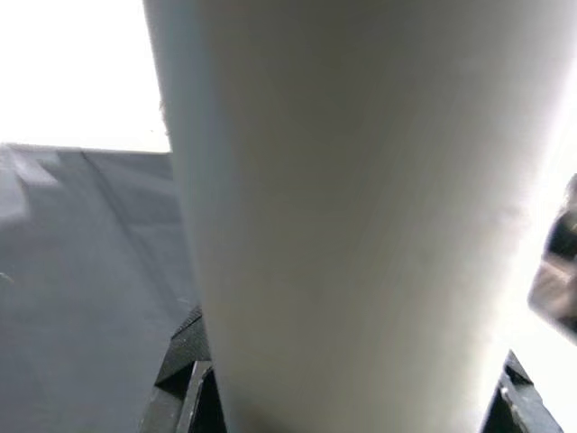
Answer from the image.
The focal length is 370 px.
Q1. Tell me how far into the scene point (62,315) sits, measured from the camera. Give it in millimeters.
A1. 243 mm

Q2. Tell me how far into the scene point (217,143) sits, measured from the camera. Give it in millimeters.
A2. 46 mm

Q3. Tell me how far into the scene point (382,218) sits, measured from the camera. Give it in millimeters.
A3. 45 mm

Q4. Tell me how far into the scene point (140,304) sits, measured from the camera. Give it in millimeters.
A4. 272 mm

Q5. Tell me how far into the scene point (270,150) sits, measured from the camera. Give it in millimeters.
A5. 44 mm

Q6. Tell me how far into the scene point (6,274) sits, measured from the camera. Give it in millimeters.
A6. 248 mm

